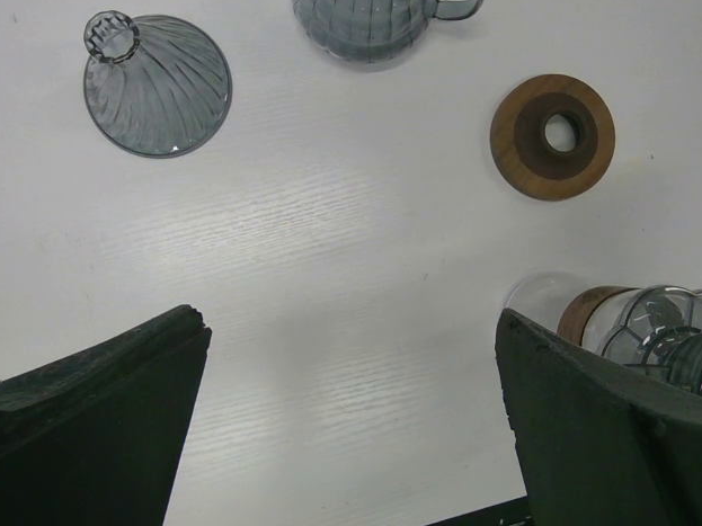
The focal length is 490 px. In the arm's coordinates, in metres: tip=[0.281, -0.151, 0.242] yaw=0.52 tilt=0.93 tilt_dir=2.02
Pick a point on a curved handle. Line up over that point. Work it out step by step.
Curved handle: pixel (454, 10)
Spot straight below the gripper: (334, 292)
Error right in the image ≈ 0.094 m
Error up in the image ≈ 0.224 m
Image right, in the arm's axes = (cos(yaw), sin(yaw)) = (cos(0.52), sin(0.52)) = (0.868, 0.497)
Image up, in the arm's axes = (-sin(yaw), cos(yaw)) = (-0.497, 0.868)
Move = error right · image right + error up · image up = 0.094 · (0.868, 0.497) + 0.224 · (-0.497, 0.868) = (-0.030, 0.241) m
Goal = tip + move = (0.281, -0.151) + (-0.030, 0.241) = (0.251, 0.090) m
Distance to move = √((-0.030)² + 0.241²) = 0.243 m
Lined up already (within 0.02 m)? 0.243 ≥ 0.02, so no
